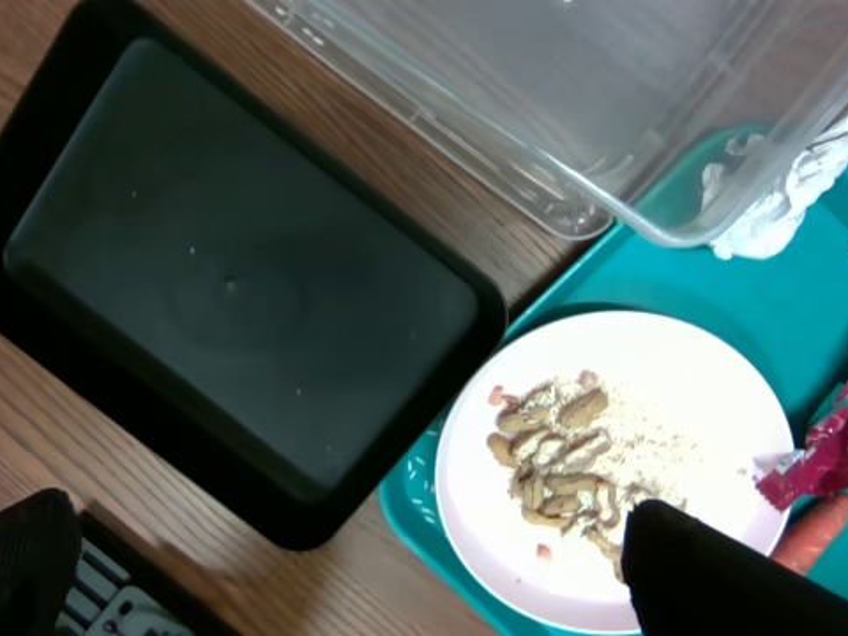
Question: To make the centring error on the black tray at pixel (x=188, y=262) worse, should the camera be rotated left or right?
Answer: right

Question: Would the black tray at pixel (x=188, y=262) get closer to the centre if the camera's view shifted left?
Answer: yes

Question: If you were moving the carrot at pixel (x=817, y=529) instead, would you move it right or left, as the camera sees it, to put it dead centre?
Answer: left

